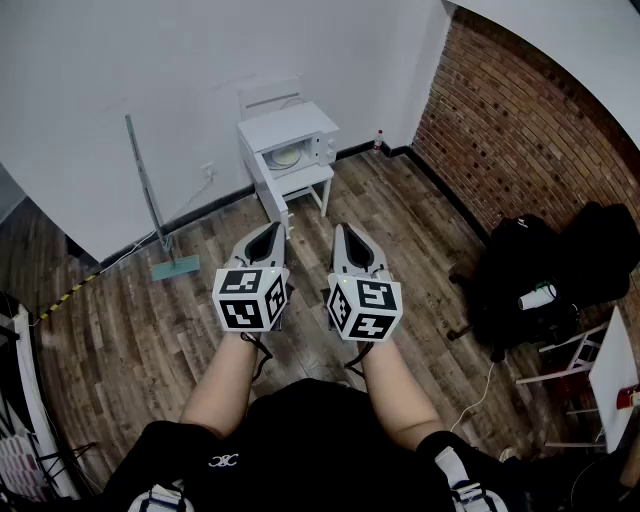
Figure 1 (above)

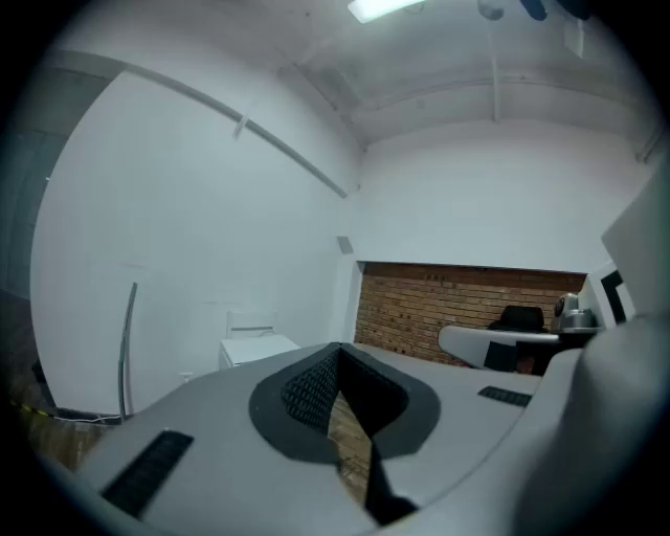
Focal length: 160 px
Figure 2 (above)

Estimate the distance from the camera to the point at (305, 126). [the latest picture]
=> Around 1.095m
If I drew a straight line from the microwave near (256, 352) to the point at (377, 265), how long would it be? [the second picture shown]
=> Around 1.360m
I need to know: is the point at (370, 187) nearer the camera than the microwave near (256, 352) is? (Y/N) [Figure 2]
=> N
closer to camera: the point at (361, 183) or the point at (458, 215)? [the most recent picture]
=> The point at (458, 215)
